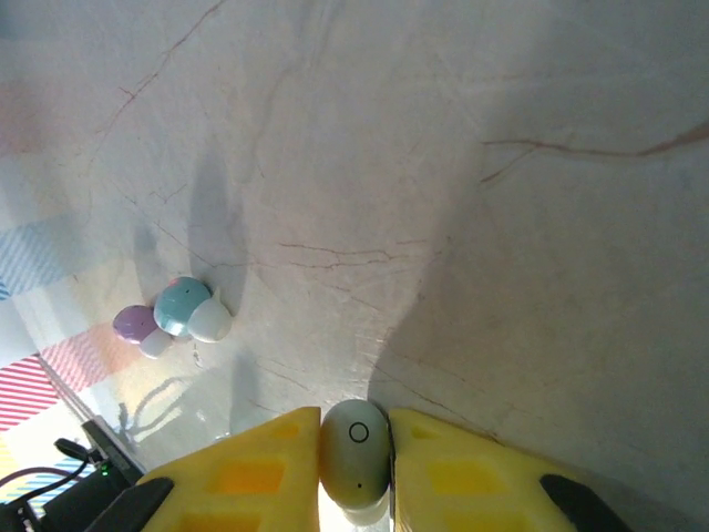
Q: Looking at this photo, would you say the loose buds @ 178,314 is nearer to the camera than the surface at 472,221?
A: Nope
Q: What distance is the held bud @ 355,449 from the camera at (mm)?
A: 85 mm
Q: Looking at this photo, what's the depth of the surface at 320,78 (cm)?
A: 7.2 cm
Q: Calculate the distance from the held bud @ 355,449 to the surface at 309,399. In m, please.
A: 0.034 m
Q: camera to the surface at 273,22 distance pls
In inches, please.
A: 2.9 in
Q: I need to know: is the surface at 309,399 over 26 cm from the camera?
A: Nope
